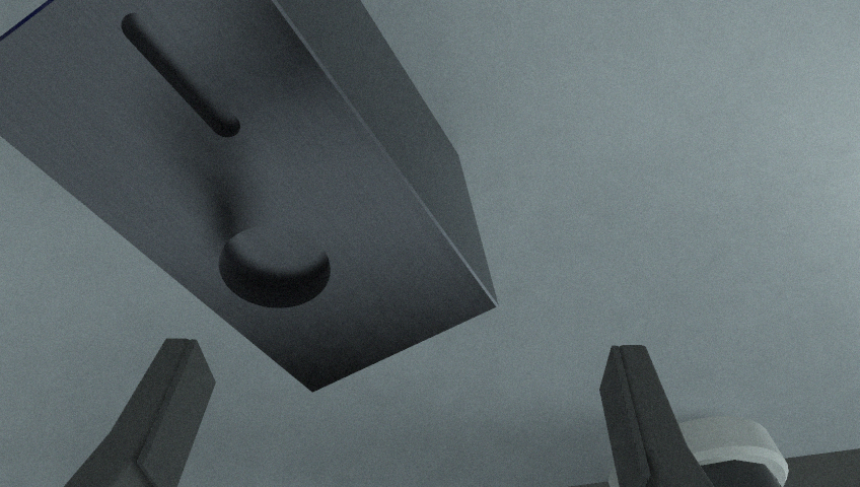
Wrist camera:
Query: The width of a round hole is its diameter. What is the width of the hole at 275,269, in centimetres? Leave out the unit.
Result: 2.3
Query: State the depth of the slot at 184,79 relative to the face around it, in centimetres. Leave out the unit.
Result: 0.3
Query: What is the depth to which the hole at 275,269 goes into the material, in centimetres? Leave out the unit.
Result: 0.6
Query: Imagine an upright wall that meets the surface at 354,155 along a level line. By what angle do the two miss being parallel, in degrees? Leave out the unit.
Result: 90
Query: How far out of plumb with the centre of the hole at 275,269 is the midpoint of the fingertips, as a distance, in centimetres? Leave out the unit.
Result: 2.5
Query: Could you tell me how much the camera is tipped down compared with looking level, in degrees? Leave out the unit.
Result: 51
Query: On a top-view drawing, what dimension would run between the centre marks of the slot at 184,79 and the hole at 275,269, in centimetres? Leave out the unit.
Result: 4.2
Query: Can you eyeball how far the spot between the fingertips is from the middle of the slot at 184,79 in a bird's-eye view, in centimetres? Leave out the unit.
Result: 5.5
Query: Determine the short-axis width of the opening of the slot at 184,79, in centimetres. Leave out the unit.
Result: 0.5
